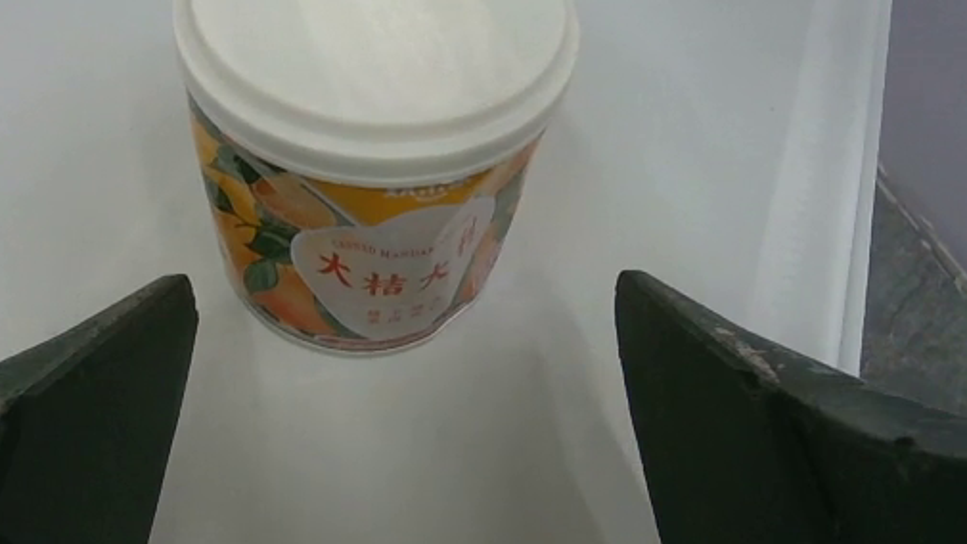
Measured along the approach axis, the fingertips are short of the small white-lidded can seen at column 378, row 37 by 1.0 cm.
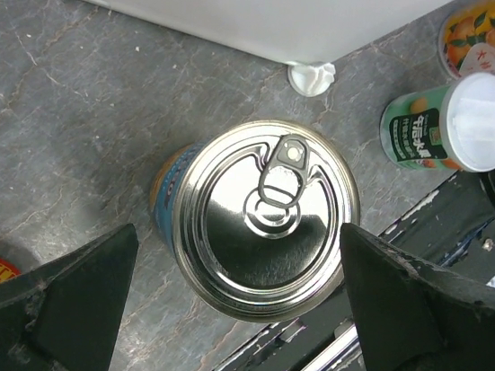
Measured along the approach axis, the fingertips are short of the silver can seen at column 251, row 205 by 0.6 cm.
